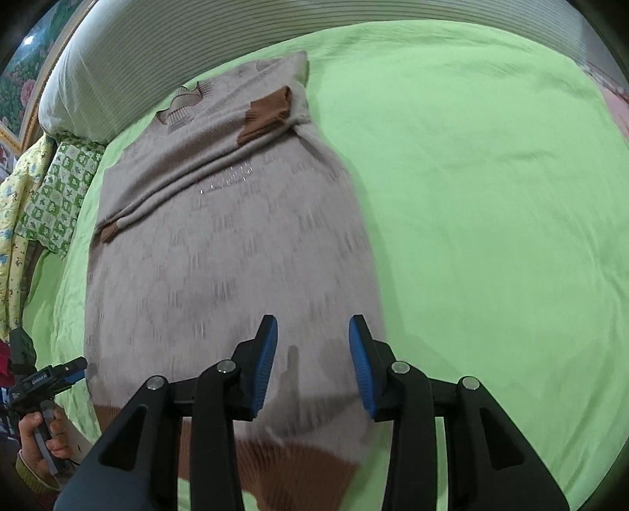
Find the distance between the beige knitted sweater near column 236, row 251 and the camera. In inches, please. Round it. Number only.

8

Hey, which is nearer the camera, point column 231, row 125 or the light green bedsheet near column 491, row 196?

light green bedsheet near column 491, row 196

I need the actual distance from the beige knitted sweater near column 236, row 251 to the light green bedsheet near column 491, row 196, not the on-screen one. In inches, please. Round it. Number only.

9

